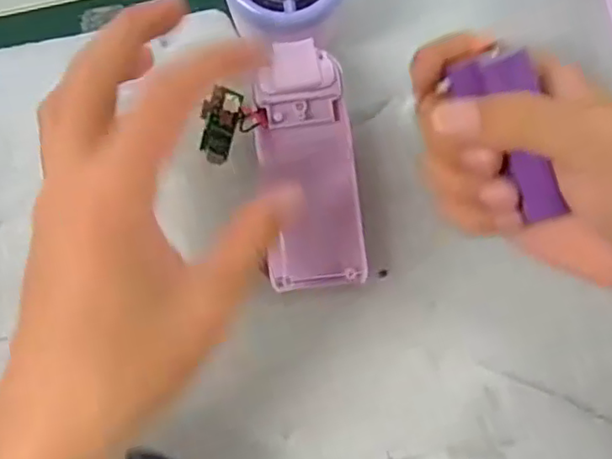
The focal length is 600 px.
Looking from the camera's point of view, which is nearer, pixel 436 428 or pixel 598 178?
pixel 598 178

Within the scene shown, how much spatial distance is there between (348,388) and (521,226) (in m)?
0.11

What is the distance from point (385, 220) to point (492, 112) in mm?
98

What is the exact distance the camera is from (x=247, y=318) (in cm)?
28.8

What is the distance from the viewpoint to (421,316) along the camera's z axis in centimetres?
29.2

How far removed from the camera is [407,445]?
28.7 cm

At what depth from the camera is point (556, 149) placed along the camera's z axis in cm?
21.2

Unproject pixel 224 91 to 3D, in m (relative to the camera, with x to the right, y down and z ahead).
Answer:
(-0.036, -0.061, 0.264)

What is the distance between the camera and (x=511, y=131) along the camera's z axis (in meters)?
0.21

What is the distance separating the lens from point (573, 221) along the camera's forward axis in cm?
22.9

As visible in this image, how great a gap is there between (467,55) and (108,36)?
137 millimetres

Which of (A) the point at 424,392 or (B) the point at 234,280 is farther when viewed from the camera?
(A) the point at 424,392

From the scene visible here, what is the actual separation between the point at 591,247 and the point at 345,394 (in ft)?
0.42

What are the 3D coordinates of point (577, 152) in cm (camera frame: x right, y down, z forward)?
(9.4, -2.7, 21.0)

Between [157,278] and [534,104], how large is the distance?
139 mm

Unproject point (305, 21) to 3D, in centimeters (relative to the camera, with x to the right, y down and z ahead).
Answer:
(0.0, -9.0, 25.7)

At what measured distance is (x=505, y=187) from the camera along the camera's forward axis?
0.23 m

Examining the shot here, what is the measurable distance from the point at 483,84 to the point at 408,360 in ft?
0.45

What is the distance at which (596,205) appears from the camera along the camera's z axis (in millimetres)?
219

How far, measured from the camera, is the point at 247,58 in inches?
7.83

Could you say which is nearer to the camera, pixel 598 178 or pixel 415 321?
pixel 598 178
